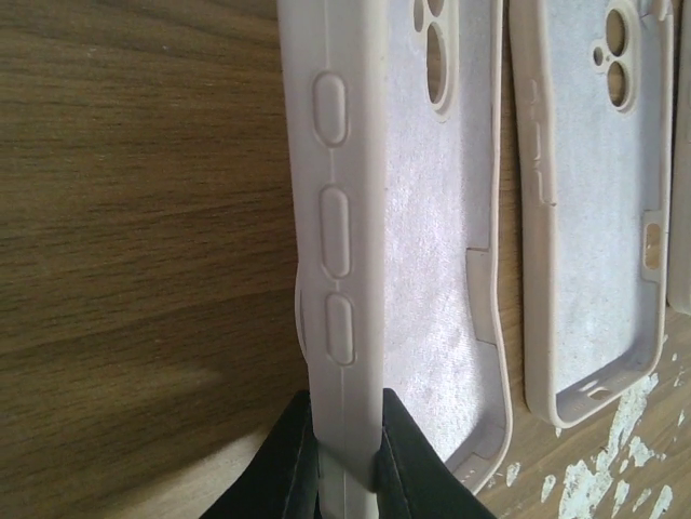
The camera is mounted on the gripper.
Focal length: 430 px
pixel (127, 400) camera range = 83 mm
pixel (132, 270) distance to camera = 81 mm
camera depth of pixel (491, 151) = 122 mm
